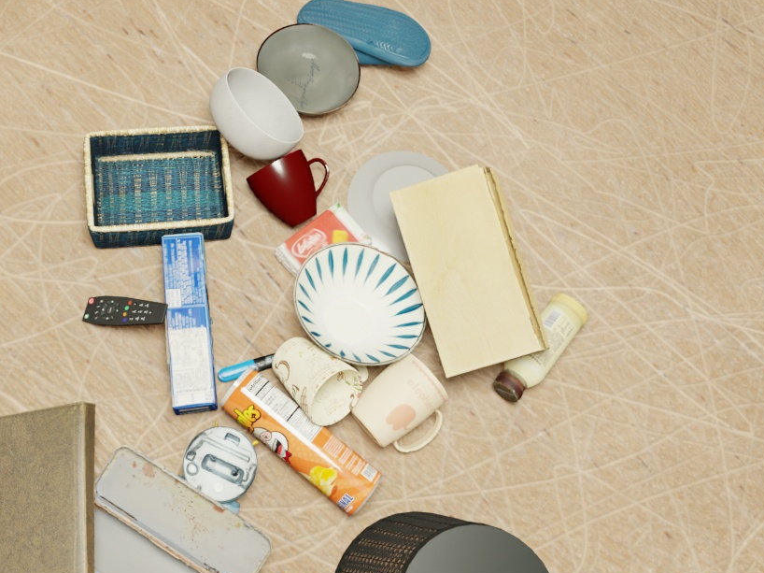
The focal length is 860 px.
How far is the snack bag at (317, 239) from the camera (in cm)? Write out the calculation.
Edge pixels: (284, 267), (355, 221)
Actual size: about 11.6 cm
Size in the image = sqrt((355 - 284)^2 + (267 - 221)^2) = 85 px
Depth = focal length * actual size / size in the image = 860 * 11.6 / 85 = 117.4 cm
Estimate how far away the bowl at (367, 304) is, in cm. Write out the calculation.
Edge pixels: (293, 304), (423, 304)
Actual size: about 16.8 cm
Size in the image = 423 - 293 = 130 px
Depth = focal length * actual size / size in the image = 860 * 16.8 / 130 = 111.1 cm
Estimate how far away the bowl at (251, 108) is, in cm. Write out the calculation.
Edge pixels: (223, 75), (288, 152)
Actual size: about 13.5 cm
Size in the image = sqrt((288 - 223)^2 + (152 - 75)^2) = 101 px
Depth = focal length * actual size / size in the image = 860 * 13.5 / 101 = 115.0 cm
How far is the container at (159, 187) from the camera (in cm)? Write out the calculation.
Edge pixels: (84, 187), (232, 187)
Actual size: about 19.7 cm
Size in the image = 232 - 84 = 148 px
Depth = focal length * actual size / size in the image = 860 * 19.7 / 148 = 114.5 cm
